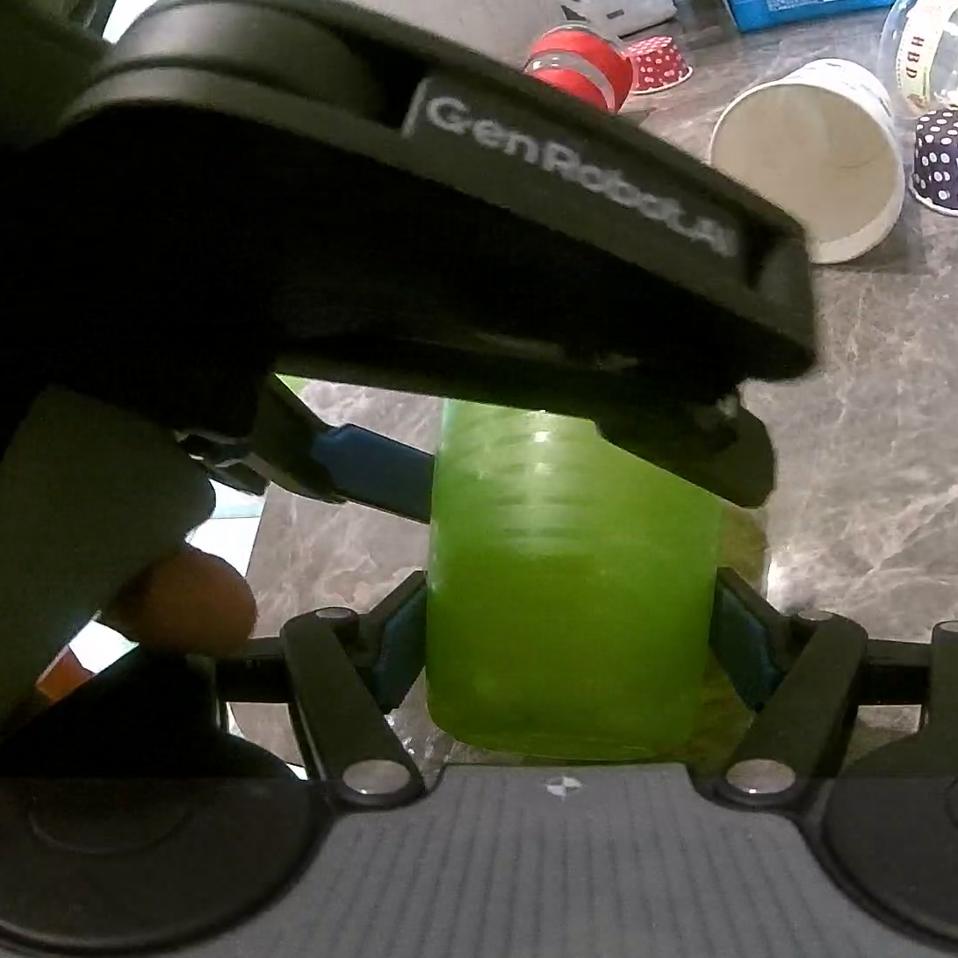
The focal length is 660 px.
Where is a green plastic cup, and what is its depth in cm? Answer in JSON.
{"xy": [572, 558], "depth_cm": 11.0}
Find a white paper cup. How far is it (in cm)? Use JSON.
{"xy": [811, 139], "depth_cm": 19.8}
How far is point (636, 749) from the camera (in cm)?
10.8
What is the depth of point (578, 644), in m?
0.108
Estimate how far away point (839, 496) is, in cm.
16.6
